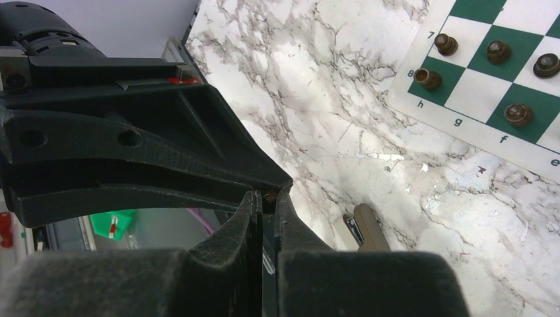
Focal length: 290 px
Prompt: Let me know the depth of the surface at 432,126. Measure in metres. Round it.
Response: roughly 0.27 metres

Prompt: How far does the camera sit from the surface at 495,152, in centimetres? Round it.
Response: roughly 24 centimetres

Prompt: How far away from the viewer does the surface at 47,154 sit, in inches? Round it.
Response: roughly 4 inches

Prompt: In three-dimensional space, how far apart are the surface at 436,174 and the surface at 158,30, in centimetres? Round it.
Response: roughly 59 centimetres

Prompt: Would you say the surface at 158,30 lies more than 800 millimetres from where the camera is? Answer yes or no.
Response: no

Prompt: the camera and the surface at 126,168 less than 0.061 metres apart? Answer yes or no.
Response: no

